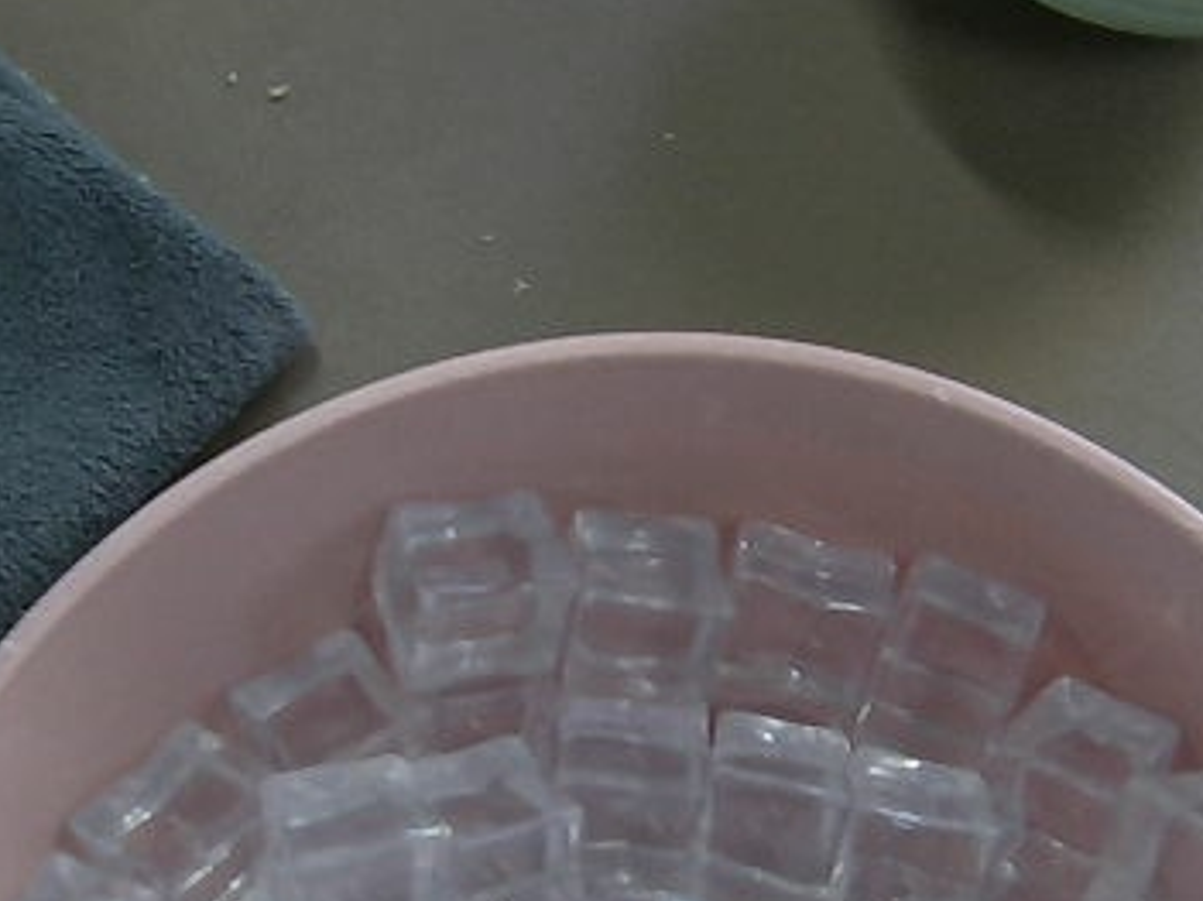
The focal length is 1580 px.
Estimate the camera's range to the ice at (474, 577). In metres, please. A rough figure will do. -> ~0.23 metres
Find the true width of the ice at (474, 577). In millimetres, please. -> ~30 millimetres
